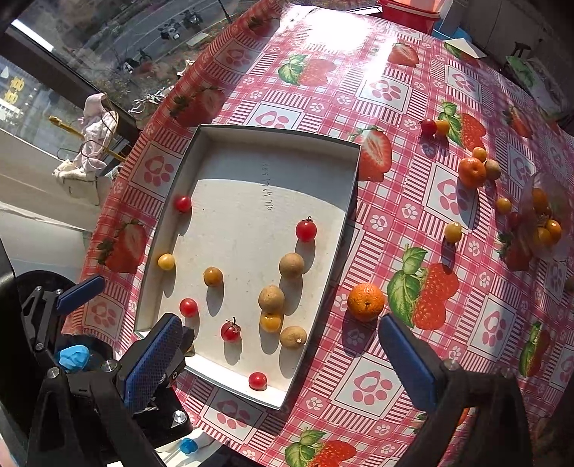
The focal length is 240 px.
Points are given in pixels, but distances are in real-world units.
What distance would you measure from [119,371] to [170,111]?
0.342 m

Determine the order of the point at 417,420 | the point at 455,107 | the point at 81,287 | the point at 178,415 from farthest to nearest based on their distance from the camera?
the point at 455,107, the point at 417,420, the point at 81,287, the point at 178,415

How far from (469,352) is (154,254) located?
405mm

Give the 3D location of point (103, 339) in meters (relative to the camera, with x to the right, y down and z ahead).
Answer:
(-0.303, 0.170, 0.267)

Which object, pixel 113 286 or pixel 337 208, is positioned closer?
pixel 337 208

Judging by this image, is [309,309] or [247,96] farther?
[247,96]

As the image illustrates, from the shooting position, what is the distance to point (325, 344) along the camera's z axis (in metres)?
0.227

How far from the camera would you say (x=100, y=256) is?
0.851 ft

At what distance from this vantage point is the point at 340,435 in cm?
19.7

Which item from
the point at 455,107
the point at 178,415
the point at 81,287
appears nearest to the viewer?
the point at 178,415

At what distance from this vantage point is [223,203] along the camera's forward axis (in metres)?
0.275

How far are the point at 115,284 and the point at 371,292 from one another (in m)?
0.348

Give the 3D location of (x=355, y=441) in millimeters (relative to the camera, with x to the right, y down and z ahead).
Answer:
(88, 249, 191)

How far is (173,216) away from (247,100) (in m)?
0.199

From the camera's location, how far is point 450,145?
0.240 m

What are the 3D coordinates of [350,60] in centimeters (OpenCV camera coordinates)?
(10.5, -28.3, 29.4)

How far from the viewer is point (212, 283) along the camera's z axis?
24.2 centimetres

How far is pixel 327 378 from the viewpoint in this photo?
218mm

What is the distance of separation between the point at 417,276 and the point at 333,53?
361 millimetres

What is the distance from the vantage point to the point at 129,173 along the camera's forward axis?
10.42 inches

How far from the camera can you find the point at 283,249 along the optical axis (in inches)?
9.87

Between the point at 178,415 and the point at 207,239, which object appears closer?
the point at 178,415

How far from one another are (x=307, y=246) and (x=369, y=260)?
68 millimetres
